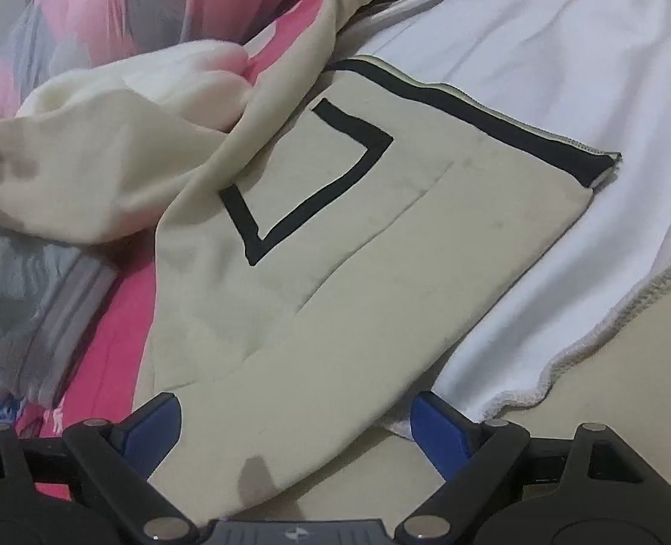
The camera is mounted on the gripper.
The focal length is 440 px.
Tell me the distance from the viewpoint to the pink sheet near (134, 296). Report lengths in centimeters. Use a full sentence. Answer: Along the camera's viewing axis, the pink sheet near (134, 296) is 39 centimeters out.
Could you estimate how far the folded grey garment near (33, 296) is from the camera? Report lengths in centimeters. Use a full sentence. Answer: The camera is separated from the folded grey garment near (33, 296) by 39 centimeters.
What's the 3D distance the folded grey garment near (33, 296) to pixel (62, 153)? Report lengths in centimeters. Use a full sentence. Answer: Between the folded grey garment near (33, 296) and pixel (62, 153), the distance is 16 centimeters.
For pixel (111, 341) and pixel (321, 175), which is farther from the camera? Use a full sentence. Answer: Between pixel (111, 341) and pixel (321, 175), the greater distance from the camera belongs to pixel (111, 341).
Is the camera more than 40 centimeters away from pixel (515, 209)? Answer: No.
